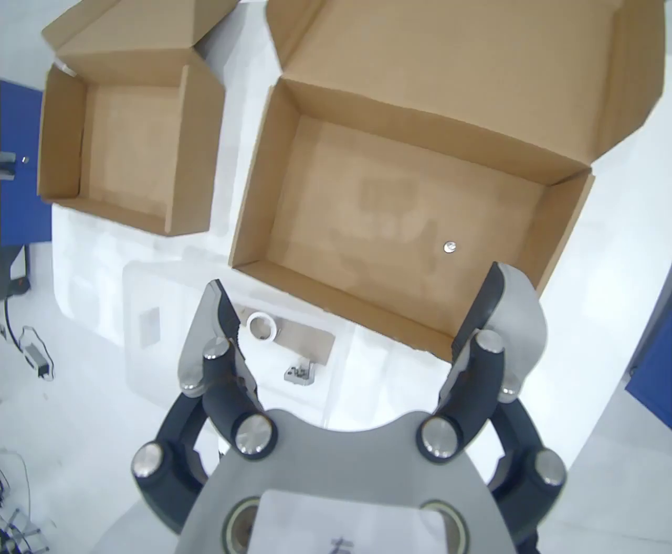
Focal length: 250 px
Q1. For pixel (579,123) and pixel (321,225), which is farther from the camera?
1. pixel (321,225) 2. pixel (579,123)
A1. 1.

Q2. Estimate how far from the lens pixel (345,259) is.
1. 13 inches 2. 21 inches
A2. 1.

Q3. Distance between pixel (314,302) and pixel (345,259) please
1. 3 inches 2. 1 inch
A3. 1.

